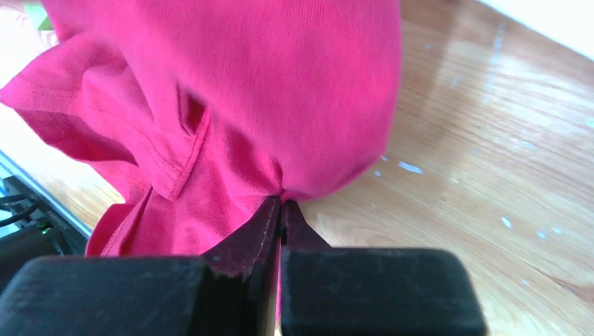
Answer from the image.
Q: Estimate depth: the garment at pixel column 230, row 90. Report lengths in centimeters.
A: 12.4 centimeters from the camera.
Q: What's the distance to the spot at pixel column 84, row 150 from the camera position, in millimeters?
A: I'd estimate 194 millimeters.
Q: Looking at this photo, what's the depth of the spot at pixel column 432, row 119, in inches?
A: Depth: 4.2 inches.
